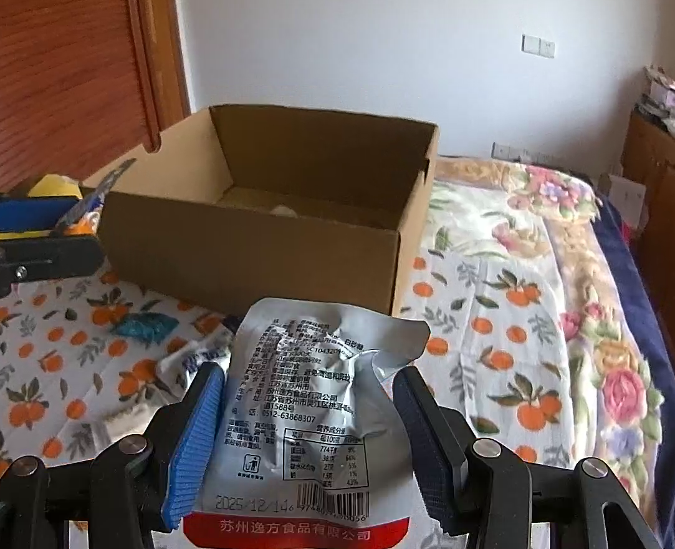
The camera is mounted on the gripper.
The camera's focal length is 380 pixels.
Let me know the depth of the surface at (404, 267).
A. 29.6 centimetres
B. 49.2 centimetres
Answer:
A. 29.6 centimetres
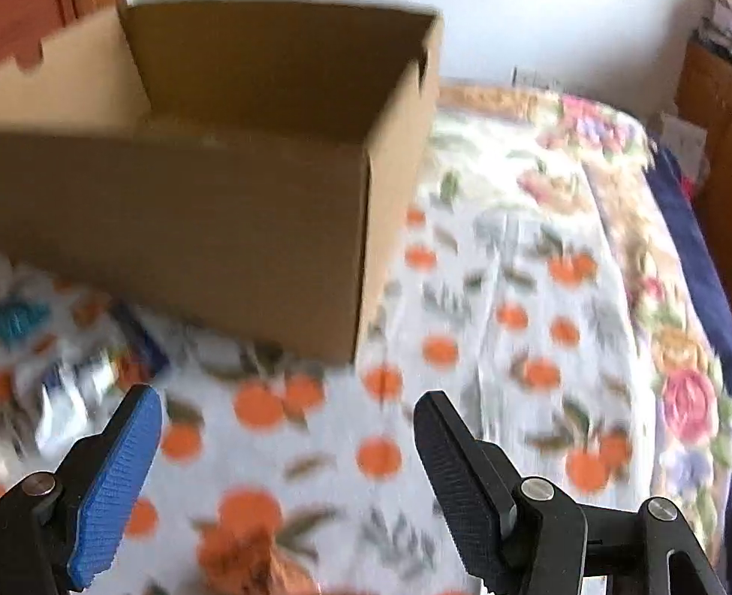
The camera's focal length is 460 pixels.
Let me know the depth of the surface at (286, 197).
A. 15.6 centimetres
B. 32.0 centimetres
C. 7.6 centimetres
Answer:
A. 15.6 centimetres
